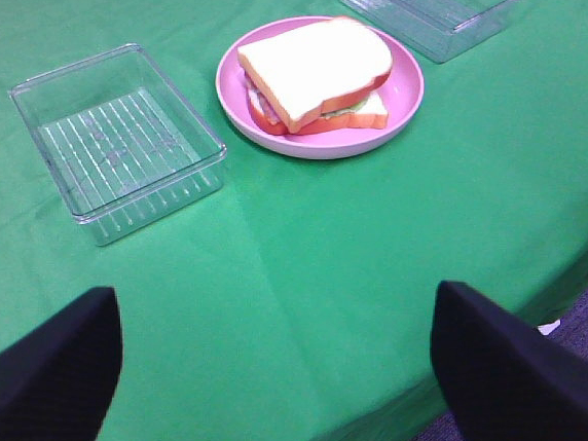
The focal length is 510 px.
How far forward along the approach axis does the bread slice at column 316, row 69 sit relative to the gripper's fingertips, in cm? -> 40.3 cm
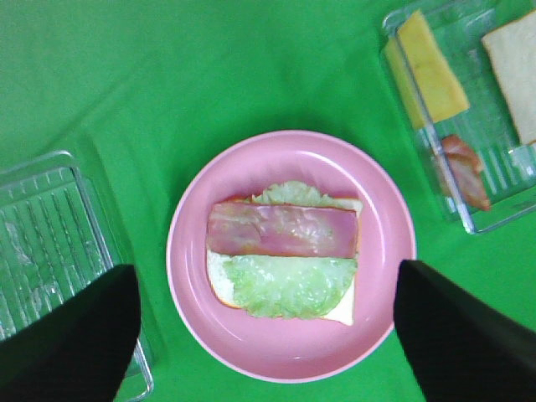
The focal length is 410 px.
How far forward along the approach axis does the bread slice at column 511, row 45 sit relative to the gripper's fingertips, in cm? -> 28.4 cm
